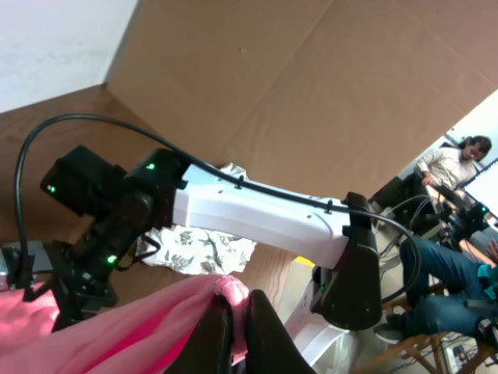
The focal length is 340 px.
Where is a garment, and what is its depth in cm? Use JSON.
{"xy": [452, 170], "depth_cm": 304.6}
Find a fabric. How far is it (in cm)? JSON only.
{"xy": [199, 250], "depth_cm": 76.8}
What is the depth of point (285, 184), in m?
0.989
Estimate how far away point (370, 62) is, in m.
0.786
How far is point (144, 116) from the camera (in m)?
1.052
